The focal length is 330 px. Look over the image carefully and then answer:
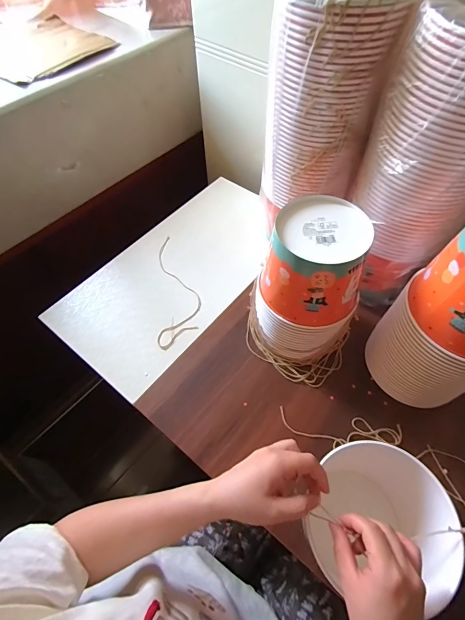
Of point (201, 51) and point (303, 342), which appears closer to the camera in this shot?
point (303, 342)

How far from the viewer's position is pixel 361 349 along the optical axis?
2.047ft

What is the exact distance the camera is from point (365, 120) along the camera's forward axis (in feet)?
1.600

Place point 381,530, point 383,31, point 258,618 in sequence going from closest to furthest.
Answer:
point 381,530
point 383,31
point 258,618

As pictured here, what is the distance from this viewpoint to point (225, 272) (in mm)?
728

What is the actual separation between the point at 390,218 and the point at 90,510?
552mm

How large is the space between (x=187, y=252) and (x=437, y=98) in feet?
1.746

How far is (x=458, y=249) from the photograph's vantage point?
38.4 cm

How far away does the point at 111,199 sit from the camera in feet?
3.322

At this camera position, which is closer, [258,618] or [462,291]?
[462,291]

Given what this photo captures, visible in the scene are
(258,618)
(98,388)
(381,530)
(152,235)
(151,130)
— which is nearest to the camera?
(381,530)

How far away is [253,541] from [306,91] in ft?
2.355

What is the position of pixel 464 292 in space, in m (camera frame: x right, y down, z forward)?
(0.262, -0.020, 0.374)

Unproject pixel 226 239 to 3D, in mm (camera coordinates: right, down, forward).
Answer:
(-13, -165, 775)

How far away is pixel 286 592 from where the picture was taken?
0.530 meters

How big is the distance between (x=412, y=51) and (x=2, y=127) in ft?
2.518

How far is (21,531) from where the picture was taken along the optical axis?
344 millimetres

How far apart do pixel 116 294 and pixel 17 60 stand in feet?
3.198

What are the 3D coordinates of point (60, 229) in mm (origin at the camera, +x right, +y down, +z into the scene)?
(-481, -226, 927)

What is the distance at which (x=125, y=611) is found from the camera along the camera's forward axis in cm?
26.7

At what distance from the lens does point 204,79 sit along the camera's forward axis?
88.7 centimetres

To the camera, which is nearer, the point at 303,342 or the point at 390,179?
the point at 390,179

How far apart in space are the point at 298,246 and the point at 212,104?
0.716m
